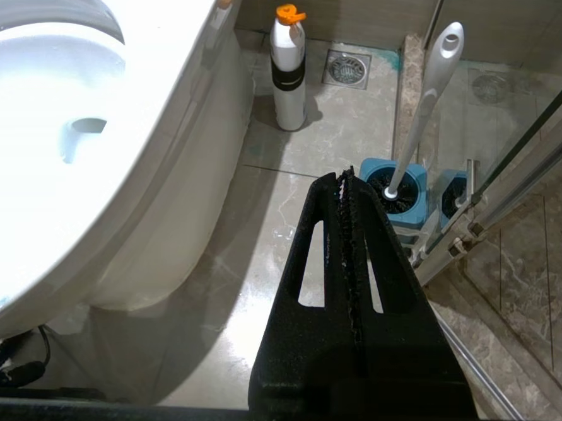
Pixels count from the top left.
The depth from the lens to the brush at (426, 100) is 410 mm.
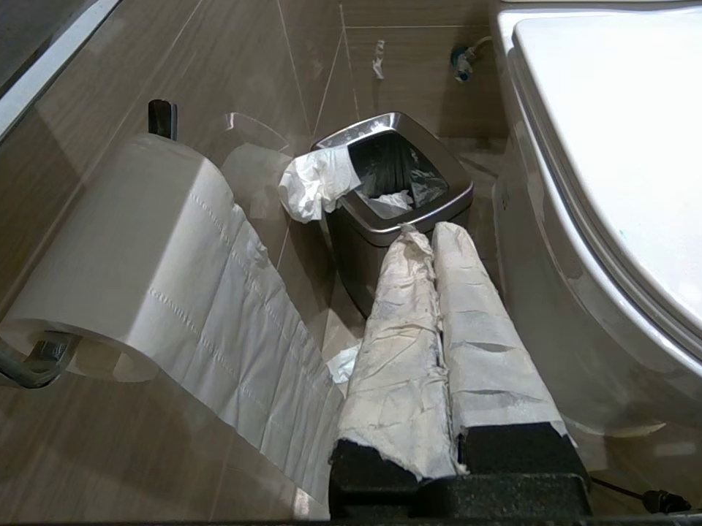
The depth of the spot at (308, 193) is 649 mm.
